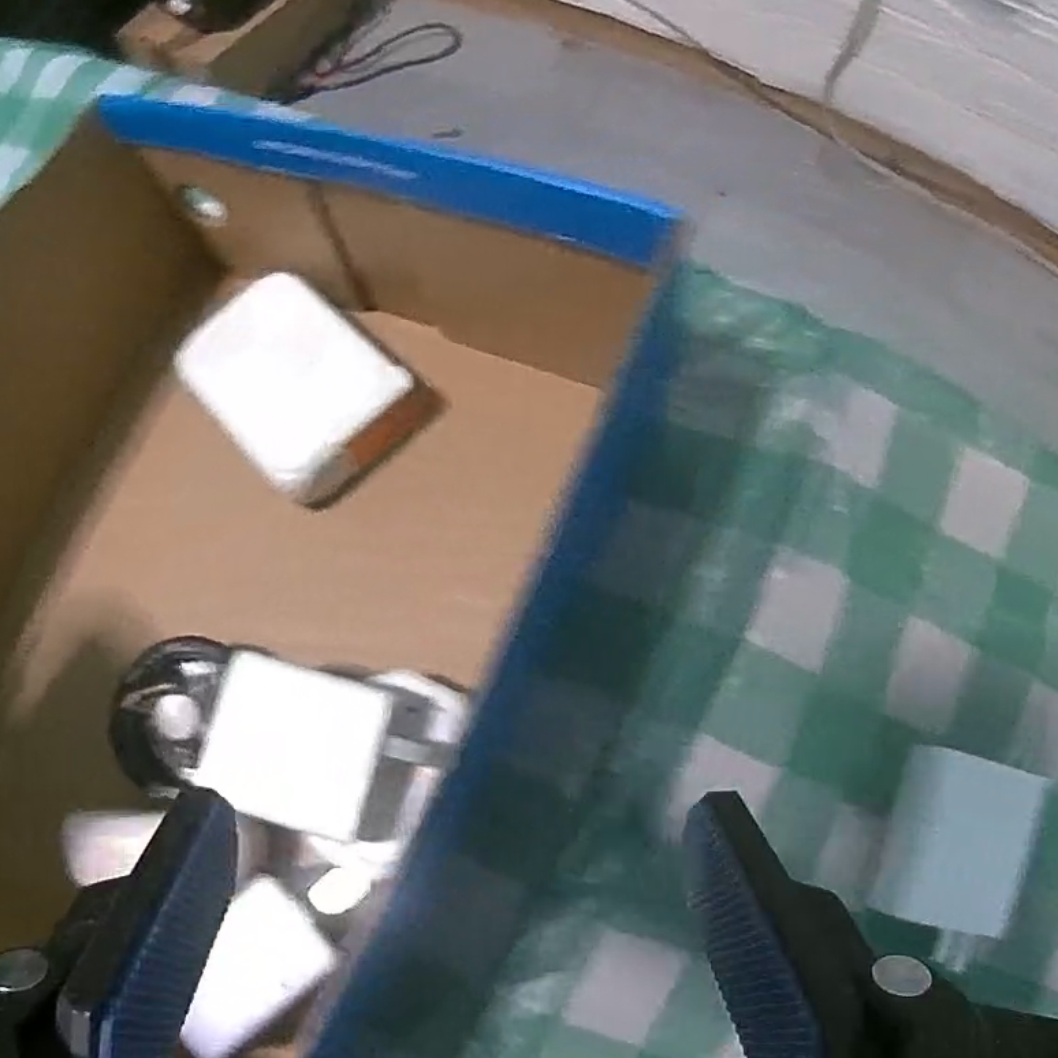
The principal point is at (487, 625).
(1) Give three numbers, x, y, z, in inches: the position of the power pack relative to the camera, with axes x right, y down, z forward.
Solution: (-2.4, -3.2, 12.1)
